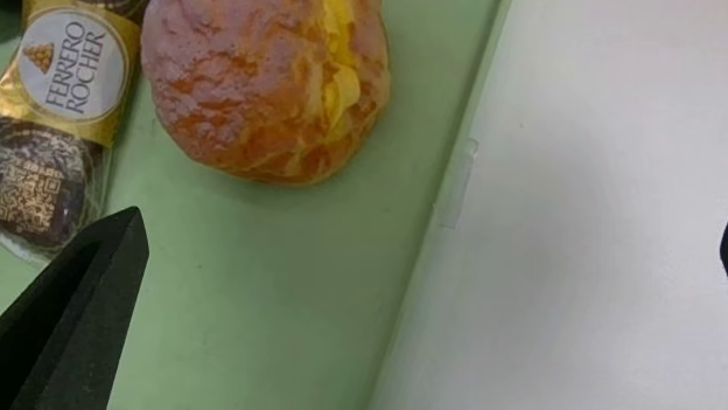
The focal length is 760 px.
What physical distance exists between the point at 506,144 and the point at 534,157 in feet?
0.033

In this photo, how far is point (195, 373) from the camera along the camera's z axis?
250 millimetres

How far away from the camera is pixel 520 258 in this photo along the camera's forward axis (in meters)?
0.244

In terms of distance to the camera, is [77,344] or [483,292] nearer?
[77,344]

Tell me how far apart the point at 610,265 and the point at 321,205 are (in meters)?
0.096

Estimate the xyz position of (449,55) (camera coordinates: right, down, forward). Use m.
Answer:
(0.029, -0.050, 0.262)

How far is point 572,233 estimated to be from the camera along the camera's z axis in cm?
24.4

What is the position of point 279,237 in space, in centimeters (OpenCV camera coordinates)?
(-2.9, 1.1, 25.6)

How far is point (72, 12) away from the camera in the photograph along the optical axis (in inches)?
9.75

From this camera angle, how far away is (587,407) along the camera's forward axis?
0.231 m

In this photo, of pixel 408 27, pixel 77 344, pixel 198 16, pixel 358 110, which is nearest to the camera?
pixel 77 344

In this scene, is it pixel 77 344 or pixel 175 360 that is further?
pixel 175 360

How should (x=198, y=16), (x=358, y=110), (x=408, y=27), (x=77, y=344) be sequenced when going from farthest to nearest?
(x=408, y=27)
(x=358, y=110)
(x=198, y=16)
(x=77, y=344)

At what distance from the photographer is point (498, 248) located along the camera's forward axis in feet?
0.808

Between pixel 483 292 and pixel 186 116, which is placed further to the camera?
pixel 483 292

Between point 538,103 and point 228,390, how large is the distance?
5.53 inches

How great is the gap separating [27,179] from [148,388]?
7.8 centimetres

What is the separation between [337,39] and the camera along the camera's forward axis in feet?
0.744

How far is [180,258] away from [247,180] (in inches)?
1.40

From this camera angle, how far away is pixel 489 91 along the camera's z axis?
25.9 cm

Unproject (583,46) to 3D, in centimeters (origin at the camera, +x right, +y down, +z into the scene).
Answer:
(7.4, -5.3, 25.8)

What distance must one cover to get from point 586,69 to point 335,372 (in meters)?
0.130

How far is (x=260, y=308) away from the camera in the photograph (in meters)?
0.252
